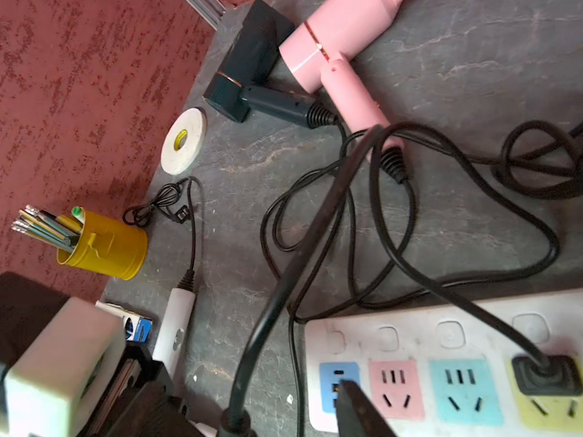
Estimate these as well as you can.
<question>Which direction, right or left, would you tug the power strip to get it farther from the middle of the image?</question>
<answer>right</answer>
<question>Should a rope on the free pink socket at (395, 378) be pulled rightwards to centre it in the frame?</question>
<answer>no</answer>
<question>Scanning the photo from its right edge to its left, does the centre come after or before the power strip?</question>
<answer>after</answer>
